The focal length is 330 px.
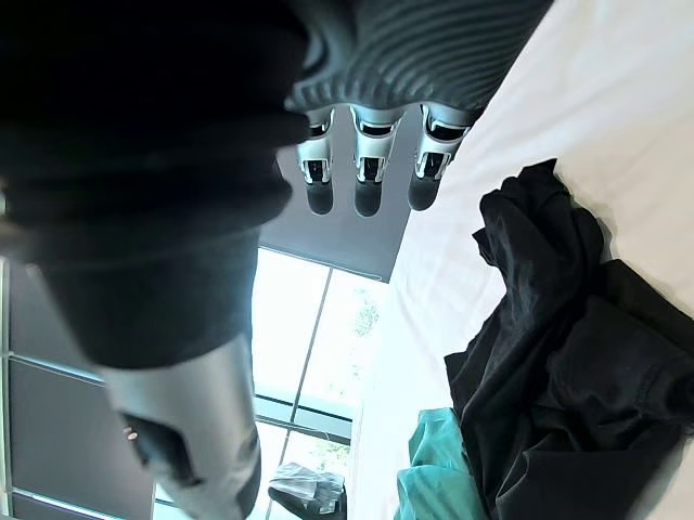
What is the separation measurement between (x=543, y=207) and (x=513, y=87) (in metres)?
0.267

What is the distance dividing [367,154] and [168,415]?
127 millimetres

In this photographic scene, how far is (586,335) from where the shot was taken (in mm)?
195

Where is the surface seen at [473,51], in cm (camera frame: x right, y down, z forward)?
(3.0, -4.9, 7.3)

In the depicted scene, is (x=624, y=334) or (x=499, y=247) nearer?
(x=624, y=334)

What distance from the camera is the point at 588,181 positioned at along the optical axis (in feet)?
0.824

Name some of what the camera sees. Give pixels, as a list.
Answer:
- tall window [316, 347]

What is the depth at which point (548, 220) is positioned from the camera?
0.257 m

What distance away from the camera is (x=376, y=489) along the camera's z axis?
28.79 inches

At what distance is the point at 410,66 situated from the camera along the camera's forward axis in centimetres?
7.4

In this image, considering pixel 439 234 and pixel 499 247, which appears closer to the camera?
pixel 499 247

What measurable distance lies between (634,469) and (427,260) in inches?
23.10

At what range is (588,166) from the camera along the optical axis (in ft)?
0.836

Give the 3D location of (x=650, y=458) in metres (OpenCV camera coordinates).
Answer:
(0.148, 0.089, 0.152)

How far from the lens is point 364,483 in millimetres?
847

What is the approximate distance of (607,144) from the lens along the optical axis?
0.775ft

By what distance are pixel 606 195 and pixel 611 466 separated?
0.174 m

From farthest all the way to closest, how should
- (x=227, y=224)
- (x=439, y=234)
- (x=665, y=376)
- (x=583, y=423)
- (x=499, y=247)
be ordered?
1. (x=439, y=234)
2. (x=499, y=247)
3. (x=583, y=423)
4. (x=665, y=376)
5. (x=227, y=224)
